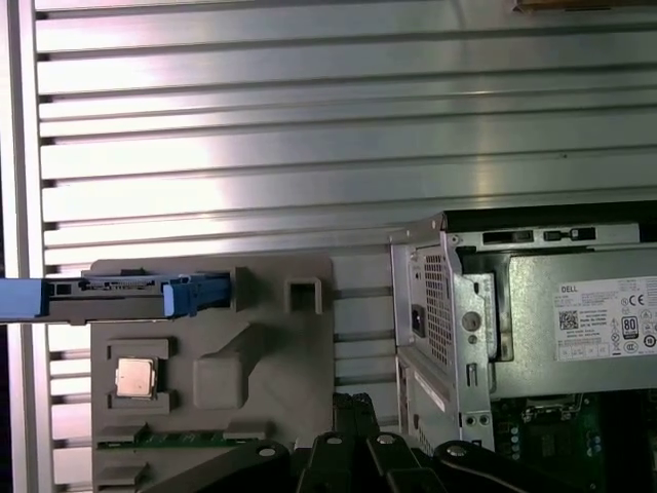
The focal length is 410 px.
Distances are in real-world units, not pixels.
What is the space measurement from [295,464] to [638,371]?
20.9 centimetres

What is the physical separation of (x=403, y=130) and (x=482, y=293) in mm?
221

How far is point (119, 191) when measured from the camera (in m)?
0.374

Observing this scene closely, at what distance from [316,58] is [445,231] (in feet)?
0.830

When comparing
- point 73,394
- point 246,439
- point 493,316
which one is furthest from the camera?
point 73,394

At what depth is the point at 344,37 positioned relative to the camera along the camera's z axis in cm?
38.1

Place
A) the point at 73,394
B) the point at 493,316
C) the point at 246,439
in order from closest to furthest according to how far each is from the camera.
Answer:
the point at 493,316, the point at 246,439, the point at 73,394

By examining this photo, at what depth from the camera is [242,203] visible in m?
0.375

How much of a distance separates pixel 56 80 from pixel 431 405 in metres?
0.427

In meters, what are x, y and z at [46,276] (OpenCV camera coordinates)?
(-0.260, 0.024, 0.370)

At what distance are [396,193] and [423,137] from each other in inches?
2.34

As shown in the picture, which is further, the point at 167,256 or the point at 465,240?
the point at 167,256

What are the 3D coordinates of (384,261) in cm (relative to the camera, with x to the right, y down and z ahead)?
(5.1, 1.0, 37.6)

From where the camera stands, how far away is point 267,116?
1.241ft

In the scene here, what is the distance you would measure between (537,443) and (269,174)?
0.340 m

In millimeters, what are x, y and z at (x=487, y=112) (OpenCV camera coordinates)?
(150, -131, 383)

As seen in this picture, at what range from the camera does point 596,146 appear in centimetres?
38.3

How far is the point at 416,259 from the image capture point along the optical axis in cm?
33.4

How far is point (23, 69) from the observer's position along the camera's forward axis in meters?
0.375

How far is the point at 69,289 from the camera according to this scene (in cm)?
21.7

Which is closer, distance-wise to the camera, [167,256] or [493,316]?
[493,316]

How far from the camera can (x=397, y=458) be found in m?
0.102

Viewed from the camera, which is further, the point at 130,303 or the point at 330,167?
the point at 330,167
